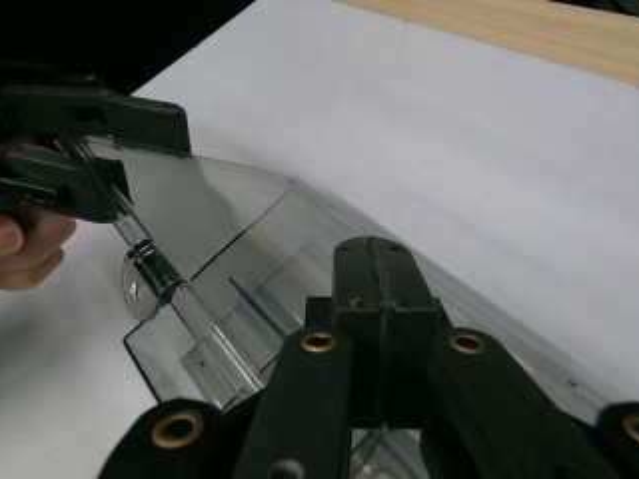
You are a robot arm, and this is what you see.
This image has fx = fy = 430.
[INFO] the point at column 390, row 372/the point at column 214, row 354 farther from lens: the point at column 214, row 354
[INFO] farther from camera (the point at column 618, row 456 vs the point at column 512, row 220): the point at column 512, row 220
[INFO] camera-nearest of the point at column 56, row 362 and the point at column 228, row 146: the point at column 56, row 362
